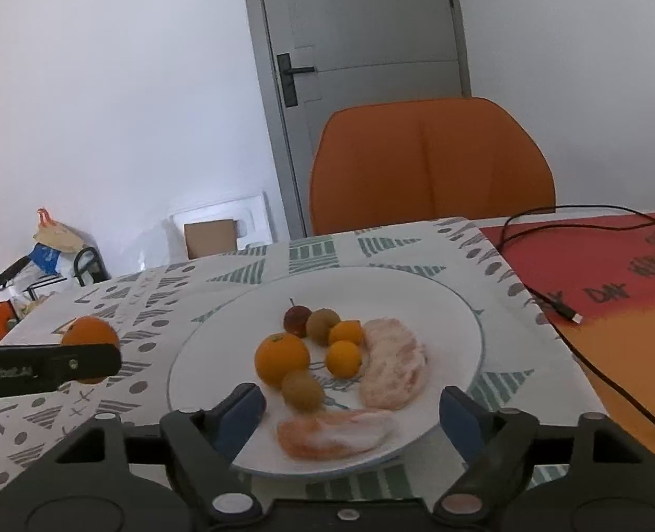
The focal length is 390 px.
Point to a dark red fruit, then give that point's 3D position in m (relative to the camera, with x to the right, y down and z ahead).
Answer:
[297, 319], at (-0.024, 0.042, 0.312)

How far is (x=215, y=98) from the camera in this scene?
5.088 ft

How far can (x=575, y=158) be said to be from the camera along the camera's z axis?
0.91m

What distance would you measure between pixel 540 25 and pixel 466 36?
0.62 m

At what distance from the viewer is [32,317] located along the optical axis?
0.49m

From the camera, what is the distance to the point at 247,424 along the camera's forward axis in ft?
0.38

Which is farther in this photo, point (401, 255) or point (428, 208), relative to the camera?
point (428, 208)

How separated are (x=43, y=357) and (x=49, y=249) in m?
1.94

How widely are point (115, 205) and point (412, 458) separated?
1.92m

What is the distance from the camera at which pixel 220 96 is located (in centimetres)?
155.1

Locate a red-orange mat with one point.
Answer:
(651, 287)

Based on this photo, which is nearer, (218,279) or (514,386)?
(514,386)

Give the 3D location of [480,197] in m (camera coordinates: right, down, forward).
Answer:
(0.302, -0.141, 0.728)

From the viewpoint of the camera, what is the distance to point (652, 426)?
0.544 feet

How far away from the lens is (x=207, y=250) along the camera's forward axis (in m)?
1.76

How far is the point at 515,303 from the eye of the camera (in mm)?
289

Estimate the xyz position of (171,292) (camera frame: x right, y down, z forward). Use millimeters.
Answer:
(-192, 30, 452)

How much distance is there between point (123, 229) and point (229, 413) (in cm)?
195.0

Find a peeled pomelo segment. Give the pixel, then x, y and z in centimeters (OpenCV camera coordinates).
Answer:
(337, 434), at (0.5, 9.0, 19.7)

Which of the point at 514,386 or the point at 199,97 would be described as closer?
the point at 514,386
